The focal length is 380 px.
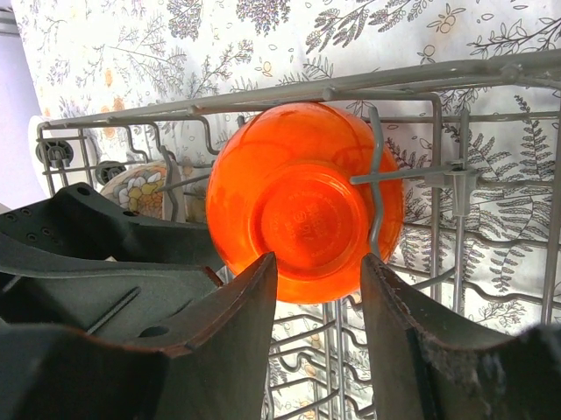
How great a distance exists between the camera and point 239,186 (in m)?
0.17

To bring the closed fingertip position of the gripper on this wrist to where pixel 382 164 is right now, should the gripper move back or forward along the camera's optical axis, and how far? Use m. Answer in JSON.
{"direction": "forward", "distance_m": 0.030}

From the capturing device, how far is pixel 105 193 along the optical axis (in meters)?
0.30

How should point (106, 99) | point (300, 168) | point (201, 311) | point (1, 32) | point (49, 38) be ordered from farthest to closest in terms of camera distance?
point (1, 32) → point (49, 38) → point (106, 99) → point (300, 168) → point (201, 311)

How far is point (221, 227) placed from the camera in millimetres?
181

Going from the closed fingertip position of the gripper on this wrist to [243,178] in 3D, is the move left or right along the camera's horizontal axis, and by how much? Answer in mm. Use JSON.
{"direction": "left", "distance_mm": 31}

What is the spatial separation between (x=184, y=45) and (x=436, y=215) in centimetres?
26.4

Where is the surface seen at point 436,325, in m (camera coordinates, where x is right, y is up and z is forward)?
(0.032, -0.024, 0.073)

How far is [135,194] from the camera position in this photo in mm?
289

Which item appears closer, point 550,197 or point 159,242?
point 550,197

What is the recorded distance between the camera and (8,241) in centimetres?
18.8

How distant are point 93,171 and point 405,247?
378 mm

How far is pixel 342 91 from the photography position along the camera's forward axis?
0.12 metres

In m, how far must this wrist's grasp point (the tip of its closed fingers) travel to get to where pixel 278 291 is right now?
0.03

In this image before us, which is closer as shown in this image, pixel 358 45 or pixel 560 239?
pixel 560 239

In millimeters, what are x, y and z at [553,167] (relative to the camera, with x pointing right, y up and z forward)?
(125, 20, 160)

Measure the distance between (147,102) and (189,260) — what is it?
238 millimetres

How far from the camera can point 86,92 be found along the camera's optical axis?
514 millimetres

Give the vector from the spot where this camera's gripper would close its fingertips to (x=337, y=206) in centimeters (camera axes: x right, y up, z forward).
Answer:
(0.9, 2.2, 1.0)

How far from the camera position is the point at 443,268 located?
20.9 centimetres

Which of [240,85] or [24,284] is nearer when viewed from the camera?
[24,284]

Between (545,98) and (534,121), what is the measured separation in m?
0.01

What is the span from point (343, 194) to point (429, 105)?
8.3cm

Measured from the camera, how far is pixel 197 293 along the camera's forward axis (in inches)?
7.09

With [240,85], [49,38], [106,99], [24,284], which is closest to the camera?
[24,284]

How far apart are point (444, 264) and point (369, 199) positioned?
8.1cm

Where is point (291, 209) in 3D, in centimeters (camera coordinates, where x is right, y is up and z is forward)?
(0.5, 0.0, 16.3)
